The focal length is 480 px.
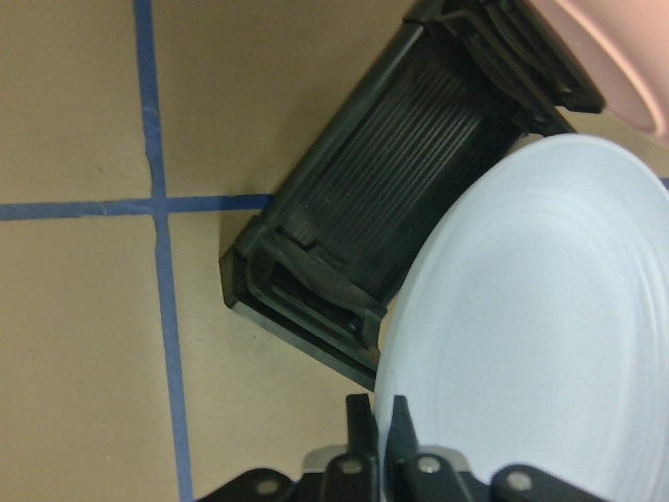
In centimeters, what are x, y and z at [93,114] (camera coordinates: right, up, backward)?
(-15.0, 8.3, -29.5)

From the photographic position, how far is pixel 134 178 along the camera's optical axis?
30.9 centimetres

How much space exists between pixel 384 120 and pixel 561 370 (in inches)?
7.31

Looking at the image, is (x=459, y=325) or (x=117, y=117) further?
(x=117, y=117)

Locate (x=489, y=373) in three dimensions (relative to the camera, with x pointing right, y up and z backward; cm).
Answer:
(6.0, -5.0, -19.4)

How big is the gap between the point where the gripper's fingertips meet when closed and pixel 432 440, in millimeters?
36

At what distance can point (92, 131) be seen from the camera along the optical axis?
29.7 cm

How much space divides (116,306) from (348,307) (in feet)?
0.52

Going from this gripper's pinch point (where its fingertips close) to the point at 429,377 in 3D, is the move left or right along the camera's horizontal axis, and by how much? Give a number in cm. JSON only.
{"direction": "right", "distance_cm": 2.2}

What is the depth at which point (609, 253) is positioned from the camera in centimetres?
21.1

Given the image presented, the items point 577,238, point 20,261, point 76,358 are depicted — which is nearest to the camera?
point 577,238

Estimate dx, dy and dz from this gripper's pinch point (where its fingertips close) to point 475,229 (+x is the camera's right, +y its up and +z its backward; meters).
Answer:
(0.038, 0.066, -0.017)

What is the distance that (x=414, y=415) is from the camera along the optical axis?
17.6 centimetres

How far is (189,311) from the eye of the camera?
0.35 m

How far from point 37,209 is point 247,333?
0.16m

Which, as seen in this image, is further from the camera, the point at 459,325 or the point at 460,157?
the point at 460,157

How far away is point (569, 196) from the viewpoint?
0.19 m

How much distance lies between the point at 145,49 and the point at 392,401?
0.845ft

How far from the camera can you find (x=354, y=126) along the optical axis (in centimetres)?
30.7

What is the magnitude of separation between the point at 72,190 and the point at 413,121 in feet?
0.73

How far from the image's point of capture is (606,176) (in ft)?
0.62

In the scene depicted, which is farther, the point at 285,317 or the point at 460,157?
the point at 460,157

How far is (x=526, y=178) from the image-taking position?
0.577ft

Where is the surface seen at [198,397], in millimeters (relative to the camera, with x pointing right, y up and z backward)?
(-108, -114, -371)

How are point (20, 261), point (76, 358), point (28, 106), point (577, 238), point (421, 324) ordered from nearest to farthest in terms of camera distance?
point (421, 324)
point (577, 238)
point (28, 106)
point (20, 261)
point (76, 358)

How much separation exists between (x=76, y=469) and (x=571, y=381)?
1.142ft

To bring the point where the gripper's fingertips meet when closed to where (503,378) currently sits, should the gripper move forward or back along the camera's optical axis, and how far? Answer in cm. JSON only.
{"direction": "forward", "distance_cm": 3.7}
